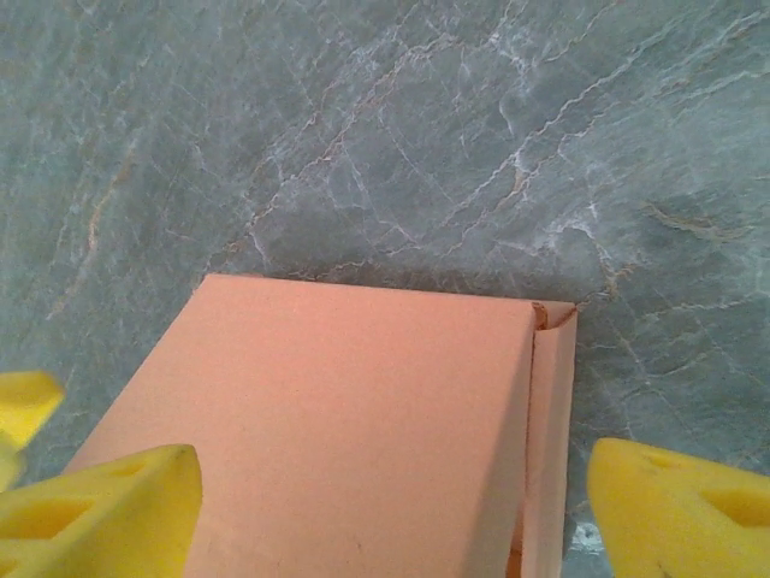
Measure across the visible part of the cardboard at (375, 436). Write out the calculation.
Physical size ≈ 16.6 cm
Edges: (103, 420), (564, 448)
Size in pixels = √((564 - 103)² + (448 - 420)²) = 462 px
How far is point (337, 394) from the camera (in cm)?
14.4
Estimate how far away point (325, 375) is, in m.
0.15
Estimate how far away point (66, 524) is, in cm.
7.2
